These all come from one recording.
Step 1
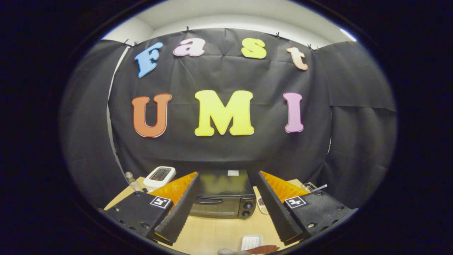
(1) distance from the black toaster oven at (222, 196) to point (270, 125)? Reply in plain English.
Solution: The distance is about 0.533 m.
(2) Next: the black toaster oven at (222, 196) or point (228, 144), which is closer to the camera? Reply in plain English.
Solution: Pretty sure it's the black toaster oven at (222, 196).
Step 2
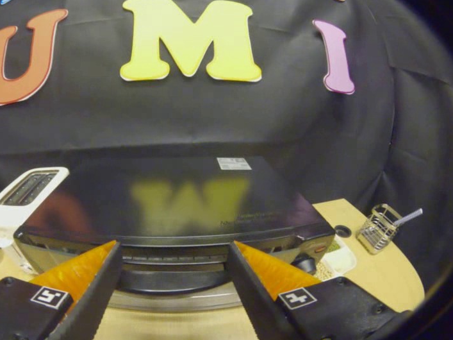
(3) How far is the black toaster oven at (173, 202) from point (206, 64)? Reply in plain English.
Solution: It's about 0.403 m.
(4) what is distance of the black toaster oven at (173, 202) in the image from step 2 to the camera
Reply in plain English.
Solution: 0.218 m or so.
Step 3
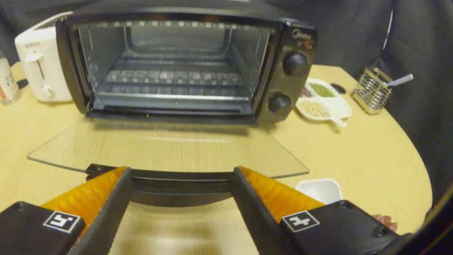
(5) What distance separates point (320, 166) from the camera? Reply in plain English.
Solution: Depth: 0.303 m.
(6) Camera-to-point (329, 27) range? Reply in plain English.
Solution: Roughly 0.608 m.
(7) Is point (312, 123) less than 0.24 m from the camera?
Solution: no
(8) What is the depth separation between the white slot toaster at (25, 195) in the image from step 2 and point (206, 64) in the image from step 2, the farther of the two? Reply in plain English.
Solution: 0.223 m more distance.
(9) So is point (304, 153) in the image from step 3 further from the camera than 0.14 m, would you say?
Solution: yes
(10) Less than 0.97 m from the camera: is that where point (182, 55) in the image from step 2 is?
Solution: yes
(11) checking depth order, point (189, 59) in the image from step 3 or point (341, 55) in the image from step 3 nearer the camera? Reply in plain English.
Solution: Point (189, 59) in the image from step 3 is nearer.
